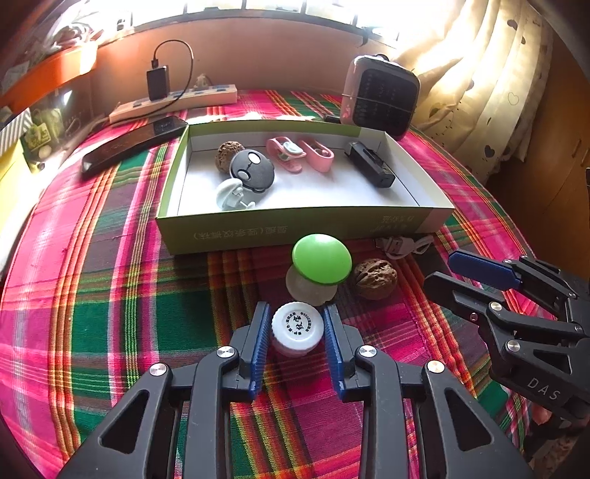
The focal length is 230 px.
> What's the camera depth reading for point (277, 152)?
0.218 metres
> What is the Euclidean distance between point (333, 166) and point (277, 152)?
0.063 metres
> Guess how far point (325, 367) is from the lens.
0.114 metres
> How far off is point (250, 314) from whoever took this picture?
0.128 metres
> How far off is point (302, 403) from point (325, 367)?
0.025 metres
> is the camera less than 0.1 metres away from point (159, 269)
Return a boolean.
false
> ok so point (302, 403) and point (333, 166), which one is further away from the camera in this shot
point (333, 166)
